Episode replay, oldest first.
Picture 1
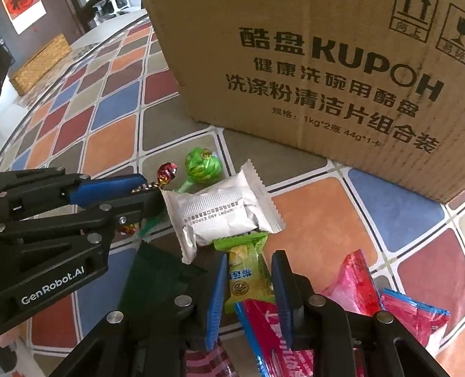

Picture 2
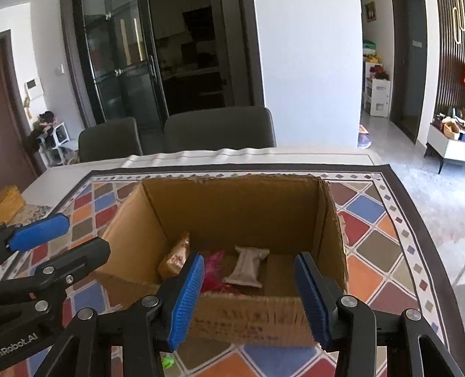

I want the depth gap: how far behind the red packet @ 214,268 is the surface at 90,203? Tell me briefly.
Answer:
Roughly 27.8 centimeters farther from the camera.
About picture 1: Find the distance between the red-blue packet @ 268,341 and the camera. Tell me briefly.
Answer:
Estimated at 8.3 centimeters.
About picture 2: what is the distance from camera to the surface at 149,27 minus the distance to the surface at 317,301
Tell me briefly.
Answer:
Roughly 114.3 centimeters.
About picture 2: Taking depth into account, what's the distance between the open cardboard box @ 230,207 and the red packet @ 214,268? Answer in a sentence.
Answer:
I get 8.4 centimeters.
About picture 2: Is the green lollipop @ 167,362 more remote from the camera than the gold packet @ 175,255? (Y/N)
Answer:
N
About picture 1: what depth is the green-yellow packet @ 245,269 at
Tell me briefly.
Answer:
11.3 centimeters.
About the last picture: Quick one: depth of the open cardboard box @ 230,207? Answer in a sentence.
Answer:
It's about 28.6 centimeters away.
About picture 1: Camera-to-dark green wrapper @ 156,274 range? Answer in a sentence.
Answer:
The depth is 12.9 centimeters.
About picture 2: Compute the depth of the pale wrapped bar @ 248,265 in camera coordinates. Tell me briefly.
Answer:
Somewhere near 29.7 centimeters.
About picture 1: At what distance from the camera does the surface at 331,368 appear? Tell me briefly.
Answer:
4.0 centimeters.
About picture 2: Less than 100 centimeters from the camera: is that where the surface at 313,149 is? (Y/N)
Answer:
Y
